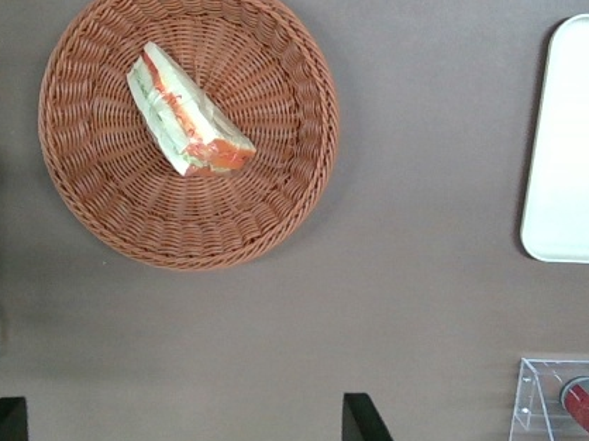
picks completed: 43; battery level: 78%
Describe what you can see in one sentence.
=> Seen from above, a grey surface has a round woven basket with a wrapped sandwich in it, part of a white tray at the right, and a clear holder with a red item in the bottom right corner.
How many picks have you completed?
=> 43 picks
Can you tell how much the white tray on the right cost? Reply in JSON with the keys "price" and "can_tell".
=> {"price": null, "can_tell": false}
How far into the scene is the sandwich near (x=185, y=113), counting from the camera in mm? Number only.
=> 468
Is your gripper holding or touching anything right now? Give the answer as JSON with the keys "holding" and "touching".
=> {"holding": null, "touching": null}
